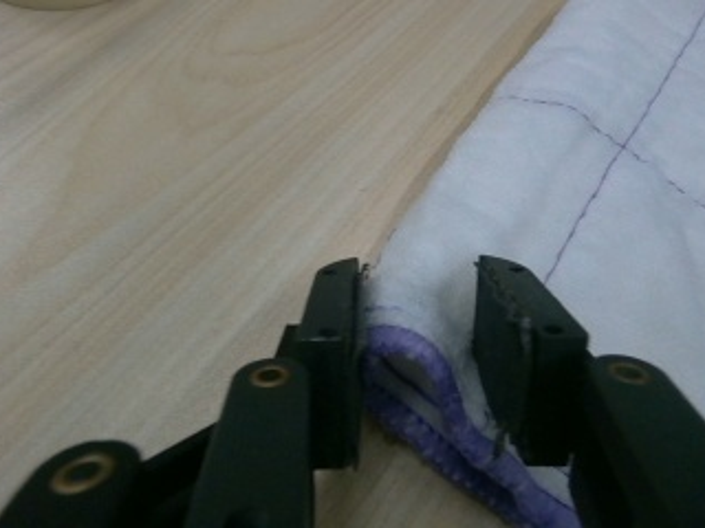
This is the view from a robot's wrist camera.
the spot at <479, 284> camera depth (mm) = 91
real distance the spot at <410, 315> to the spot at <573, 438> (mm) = 34
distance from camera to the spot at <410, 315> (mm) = 89
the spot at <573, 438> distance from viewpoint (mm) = 71
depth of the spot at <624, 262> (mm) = 104
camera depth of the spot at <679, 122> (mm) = 137
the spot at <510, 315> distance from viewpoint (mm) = 77
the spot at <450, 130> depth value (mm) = 140
